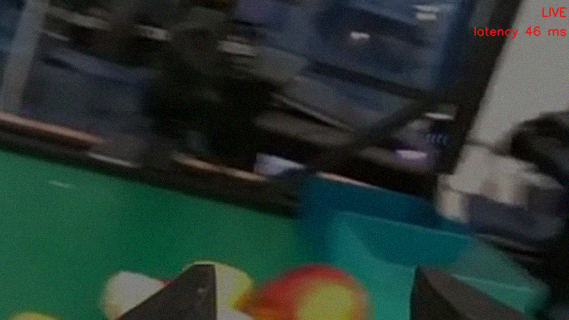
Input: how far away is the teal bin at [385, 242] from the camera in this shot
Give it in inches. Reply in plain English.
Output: Close to 26.2 inches.
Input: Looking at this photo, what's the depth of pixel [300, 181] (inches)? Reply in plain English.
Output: Depth: 30.7 inches.
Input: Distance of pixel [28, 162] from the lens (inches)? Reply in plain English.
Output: I'd say 25.8 inches.
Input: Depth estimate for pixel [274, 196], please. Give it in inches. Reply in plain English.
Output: It's 30.5 inches away.
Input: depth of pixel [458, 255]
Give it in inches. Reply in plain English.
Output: Roughly 27.1 inches.
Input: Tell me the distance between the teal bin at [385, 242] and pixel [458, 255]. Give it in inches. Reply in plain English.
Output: Around 3.6 inches, point to point.
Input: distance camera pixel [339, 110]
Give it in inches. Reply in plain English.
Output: Around 45.8 inches.
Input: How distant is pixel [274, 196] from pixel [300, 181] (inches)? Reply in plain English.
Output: About 1.5 inches apart.
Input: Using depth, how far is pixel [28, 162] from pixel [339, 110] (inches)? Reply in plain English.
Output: Somewhere around 25.4 inches.
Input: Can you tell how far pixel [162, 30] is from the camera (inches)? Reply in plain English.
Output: I'd estimate 22.1 inches.
